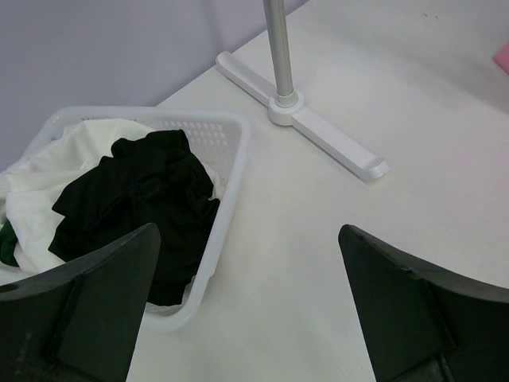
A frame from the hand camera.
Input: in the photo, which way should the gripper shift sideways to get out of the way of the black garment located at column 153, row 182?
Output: Right
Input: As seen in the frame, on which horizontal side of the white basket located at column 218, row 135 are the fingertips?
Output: Right
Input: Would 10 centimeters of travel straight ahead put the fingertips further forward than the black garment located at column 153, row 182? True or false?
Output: False
